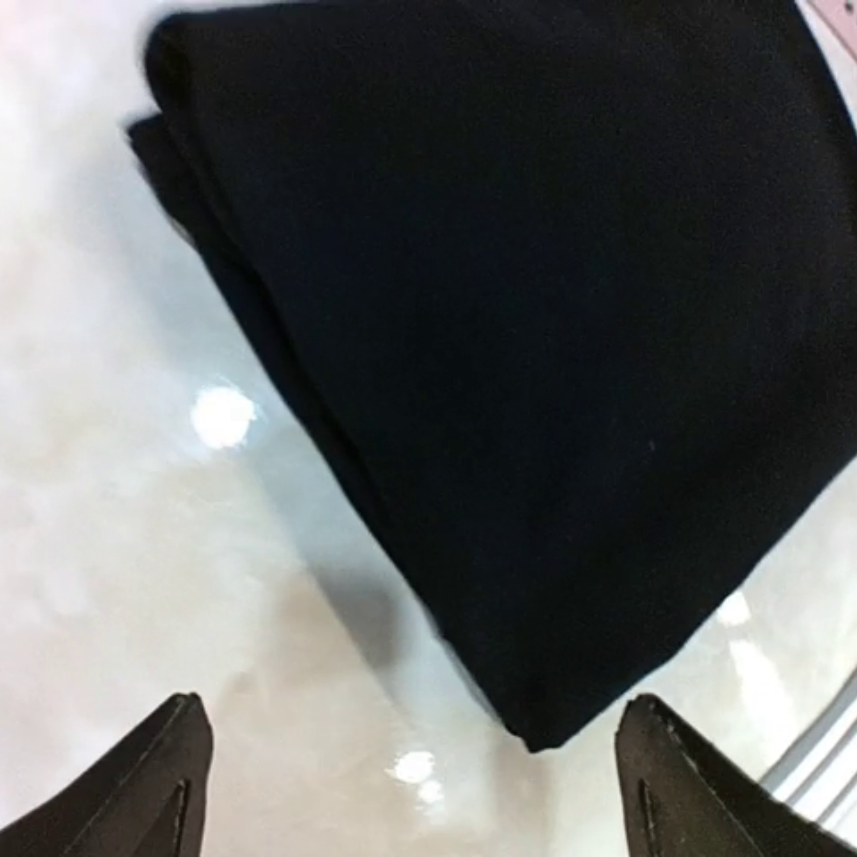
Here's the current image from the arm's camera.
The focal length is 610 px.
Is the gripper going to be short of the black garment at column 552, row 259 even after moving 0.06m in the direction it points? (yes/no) Yes.
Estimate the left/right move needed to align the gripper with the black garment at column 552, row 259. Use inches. Right by 1.7in.
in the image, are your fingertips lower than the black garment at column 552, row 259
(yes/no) Yes.
